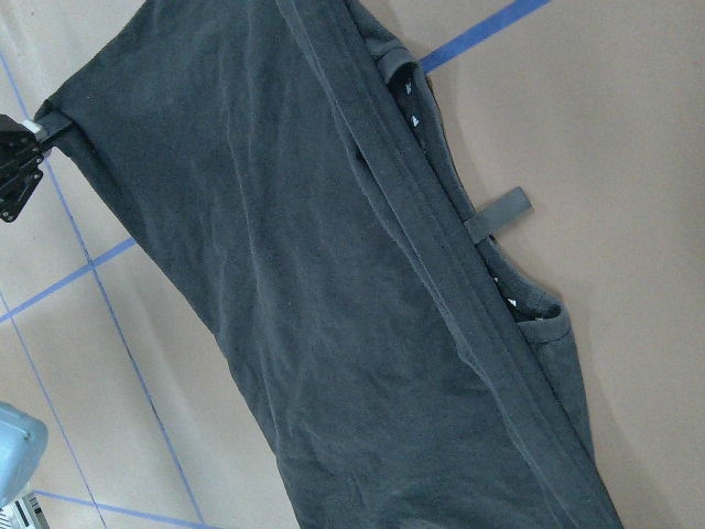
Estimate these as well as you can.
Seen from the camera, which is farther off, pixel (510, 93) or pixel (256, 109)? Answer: pixel (256, 109)
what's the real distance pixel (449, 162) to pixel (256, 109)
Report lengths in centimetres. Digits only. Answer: 17.2
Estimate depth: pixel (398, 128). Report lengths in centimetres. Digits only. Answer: 32.2
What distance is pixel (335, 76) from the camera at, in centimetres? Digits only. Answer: 32.8
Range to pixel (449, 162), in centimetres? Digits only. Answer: 32.4
